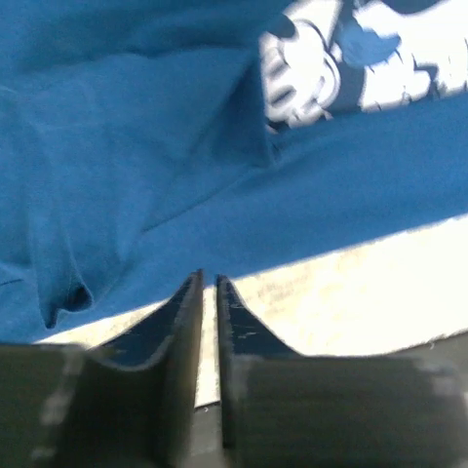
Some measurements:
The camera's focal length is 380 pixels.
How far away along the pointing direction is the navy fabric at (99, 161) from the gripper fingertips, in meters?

Roughly 0.054 m.

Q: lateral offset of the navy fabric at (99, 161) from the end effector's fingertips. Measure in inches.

Left 2.0 in.

